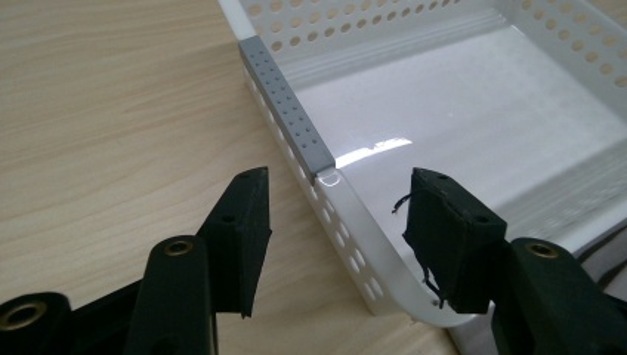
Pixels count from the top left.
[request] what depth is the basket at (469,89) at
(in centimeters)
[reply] 26.3 cm
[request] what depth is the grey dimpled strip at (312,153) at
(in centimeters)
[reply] 12.4 cm
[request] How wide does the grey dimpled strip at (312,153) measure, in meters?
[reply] 0.012 m
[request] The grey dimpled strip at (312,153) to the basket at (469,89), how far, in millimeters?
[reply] 199 mm
